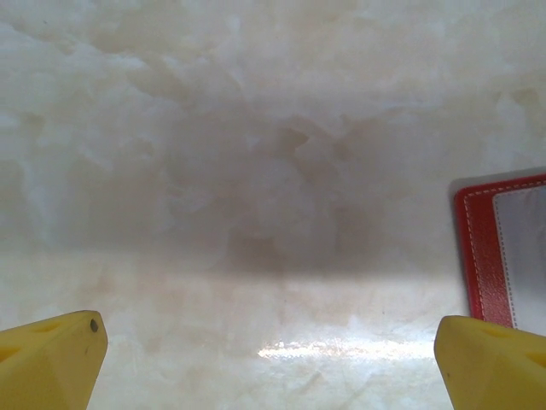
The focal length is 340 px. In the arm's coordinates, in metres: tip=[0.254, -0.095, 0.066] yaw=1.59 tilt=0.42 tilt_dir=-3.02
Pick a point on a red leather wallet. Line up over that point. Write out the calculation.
Red leather wallet: pixel (501, 215)
Spot straight below the gripper: (275, 280)
Offset right in the picture ≈ 0.095 m
Offset up in the picture ≈ 0.029 m
Picture right, in the arm's axes = (cos(yaw), sin(yaw)) = (cos(1.59), sin(1.59)) = (-0.019, 1.000)
Picture up, in the arm's axes = (-sin(yaw), cos(yaw)) = (-1.000, -0.019)
Move = offset right × picture right + offset up × picture up = 0.095 × (-0.019, 1.000) + 0.029 × (-1.000, -0.019) = (-0.031, 0.094) m
Goal = tip + move = (0.254, -0.095) + (-0.031, 0.094) = (0.223, -0.001) m
Distance to move = √((-0.031)² + 0.094²) = 0.099 m
Lined up already (within 0.02 m)? 0.099 ≥ 0.02, so no
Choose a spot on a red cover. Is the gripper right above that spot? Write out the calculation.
Red cover: pixel (476, 222)
Spot straight below the gripper: (275, 280)
Offset right in the picture ≈ 0.085 m
Offset up in the picture ≈ 0.026 m
Picture right, in the arm's axes = (cos(yaw), sin(yaw)) = (cos(1.59), sin(1.59)) = (-0.019, 1.000)
Picture up, in the arm's axes = (-sin(yaw), cos(yaw)) = (-1.000, -0.019)
Move = offset right × picture right + offset up × picture up = 0.085 × (-0.019, 1.000) + 0.026 × (-1.000, -0.019) = (-0.028, 0.085) m
Goal = tip + move = (0.254, -0.095) + (-0.028, 0.085) = (0.226, -0.010) m
Distance to move = √((-0.028)² + 0.085²) = 0.089 m
Lined up (within 0.02 m)? 0.089 ≥ 0.02, so no
